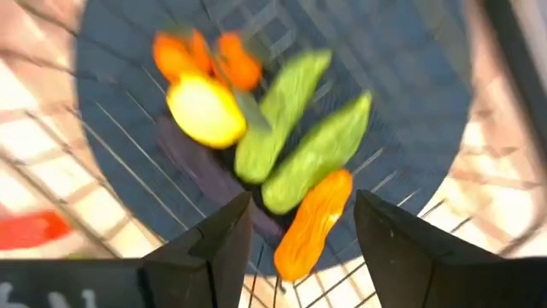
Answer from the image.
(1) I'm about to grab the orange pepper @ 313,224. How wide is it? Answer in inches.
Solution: 1.3 in
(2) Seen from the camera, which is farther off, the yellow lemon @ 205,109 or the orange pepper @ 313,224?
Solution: The orange pepper is further away.
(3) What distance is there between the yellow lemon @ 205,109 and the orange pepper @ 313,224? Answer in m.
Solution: Roughly 0.135 m.
